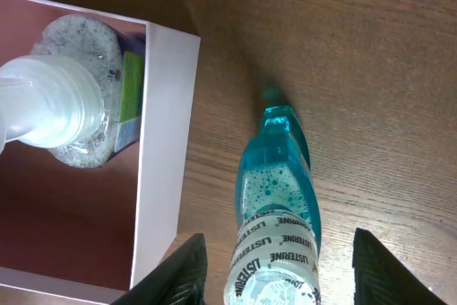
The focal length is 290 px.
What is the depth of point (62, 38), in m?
0.144
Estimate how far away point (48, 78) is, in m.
0.122
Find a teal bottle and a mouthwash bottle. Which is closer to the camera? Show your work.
Teal bottle: at (274, 184), depth ≈ 12.4 cm
Mouthwash bottle: at (288, 257), depth ≈ 7.9 cm
Compare the depths: 7.9 < 12.4
Closer to the camera: mouthwash bottle
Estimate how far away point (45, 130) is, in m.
0.123
